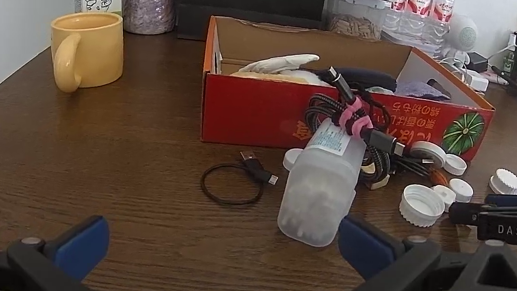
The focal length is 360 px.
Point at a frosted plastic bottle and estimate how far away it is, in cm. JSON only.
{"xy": [318, 196], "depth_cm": 22.1}
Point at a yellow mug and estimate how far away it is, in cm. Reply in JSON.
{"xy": [87, 41], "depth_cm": 39.8}
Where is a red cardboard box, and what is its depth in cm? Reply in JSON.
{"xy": [243, 110], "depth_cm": 32.7}
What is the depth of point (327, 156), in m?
0.224
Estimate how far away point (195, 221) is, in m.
0.257
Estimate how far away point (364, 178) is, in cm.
29.6
